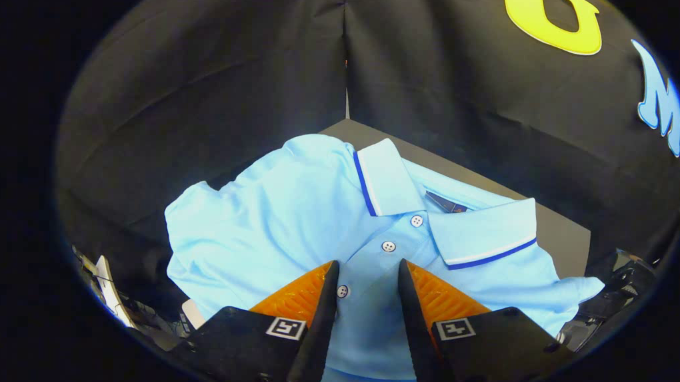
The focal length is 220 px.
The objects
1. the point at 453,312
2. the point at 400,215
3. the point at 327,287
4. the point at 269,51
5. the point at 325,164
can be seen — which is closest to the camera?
the point at 453,312

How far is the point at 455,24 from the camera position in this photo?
1.114 ft

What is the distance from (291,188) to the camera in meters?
0.209

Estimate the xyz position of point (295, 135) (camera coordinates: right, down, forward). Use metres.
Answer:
(-0.153, -0.210, 0.700)

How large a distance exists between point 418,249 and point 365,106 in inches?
26.99

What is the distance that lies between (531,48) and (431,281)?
60.7 cm

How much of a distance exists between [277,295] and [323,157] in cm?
17.6

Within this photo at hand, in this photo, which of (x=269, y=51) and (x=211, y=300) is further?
(x=269, y=51)

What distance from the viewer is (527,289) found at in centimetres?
9.3

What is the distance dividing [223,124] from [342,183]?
0.532 meters

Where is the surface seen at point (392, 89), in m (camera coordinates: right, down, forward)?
(0.155, -0.369, 0.606)

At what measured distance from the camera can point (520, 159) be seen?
44.6 cm

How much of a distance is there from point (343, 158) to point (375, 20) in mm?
586

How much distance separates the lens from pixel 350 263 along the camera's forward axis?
14.1 cm

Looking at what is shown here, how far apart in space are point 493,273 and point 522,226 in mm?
50

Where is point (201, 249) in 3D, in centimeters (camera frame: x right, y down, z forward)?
(-12.6, 6.1, 16.0)

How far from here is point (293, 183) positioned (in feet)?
0.700

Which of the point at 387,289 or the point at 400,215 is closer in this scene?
the point at 387,289

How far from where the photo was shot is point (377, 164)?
0.206 metres

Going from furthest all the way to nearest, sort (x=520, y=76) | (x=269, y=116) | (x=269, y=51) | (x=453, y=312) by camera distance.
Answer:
(x=269, y=116), (x=269, y=51), (x=520, y=76), (x=453, y=312)

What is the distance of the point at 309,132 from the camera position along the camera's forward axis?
0.719m

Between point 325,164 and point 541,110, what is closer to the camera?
point 325,164

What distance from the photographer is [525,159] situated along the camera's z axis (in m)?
0.431
